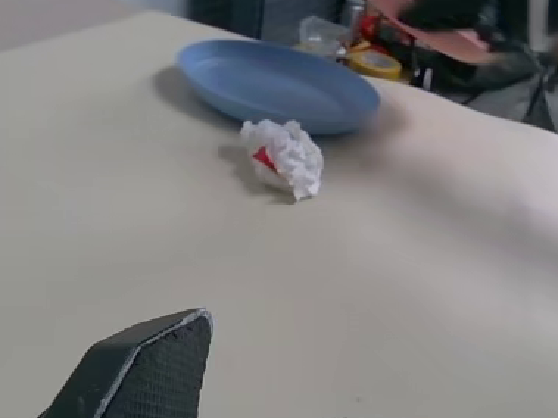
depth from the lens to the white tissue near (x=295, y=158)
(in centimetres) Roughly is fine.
Maybe 40 cm.

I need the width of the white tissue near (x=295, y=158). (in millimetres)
Around 44 mm, I'd say.

